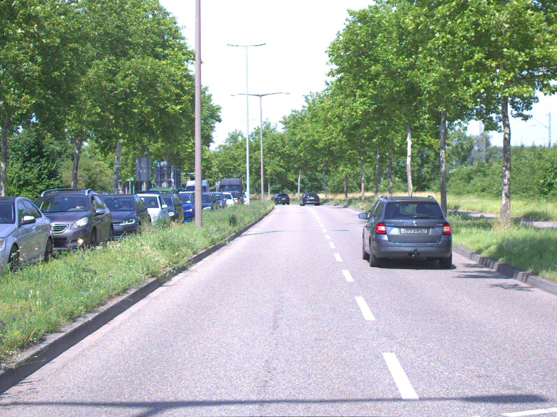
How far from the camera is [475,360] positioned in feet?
34.3

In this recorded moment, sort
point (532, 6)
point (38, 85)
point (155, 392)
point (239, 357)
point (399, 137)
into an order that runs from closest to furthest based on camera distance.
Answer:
point (155, 392) < point (239, 357) < point (532, 6) < point (38, 85) < point (399, 137)

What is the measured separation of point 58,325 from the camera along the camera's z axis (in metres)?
11.1

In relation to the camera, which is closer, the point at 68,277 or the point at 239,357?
the point at 239,357

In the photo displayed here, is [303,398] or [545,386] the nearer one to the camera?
[303,398]

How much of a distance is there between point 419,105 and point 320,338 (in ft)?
140

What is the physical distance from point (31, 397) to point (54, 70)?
4320cm

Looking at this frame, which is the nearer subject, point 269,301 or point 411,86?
point 269,301

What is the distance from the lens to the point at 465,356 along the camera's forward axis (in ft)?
35.1

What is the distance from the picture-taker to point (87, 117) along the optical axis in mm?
60526

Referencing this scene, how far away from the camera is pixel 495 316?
560 inches

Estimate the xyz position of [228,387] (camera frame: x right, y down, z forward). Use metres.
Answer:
(-0.38, 1.33, 8.92)

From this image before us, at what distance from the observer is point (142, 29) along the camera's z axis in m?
63.8

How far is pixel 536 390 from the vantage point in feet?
29.3

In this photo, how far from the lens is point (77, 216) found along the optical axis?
86.4 feet

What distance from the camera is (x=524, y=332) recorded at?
1276cm

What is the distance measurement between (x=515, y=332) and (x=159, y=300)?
4.98 m

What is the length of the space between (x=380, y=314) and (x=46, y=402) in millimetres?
6736

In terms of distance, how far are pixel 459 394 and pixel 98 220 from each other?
18.7 m

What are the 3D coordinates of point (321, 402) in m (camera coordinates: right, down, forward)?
(0.30, 1.35, 8.34)

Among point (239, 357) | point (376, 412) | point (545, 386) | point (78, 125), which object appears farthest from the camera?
point (78, 125)

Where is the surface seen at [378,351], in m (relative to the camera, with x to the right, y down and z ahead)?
(0.92, 1.31, 11.00)

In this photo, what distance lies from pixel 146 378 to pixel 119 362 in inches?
33.6
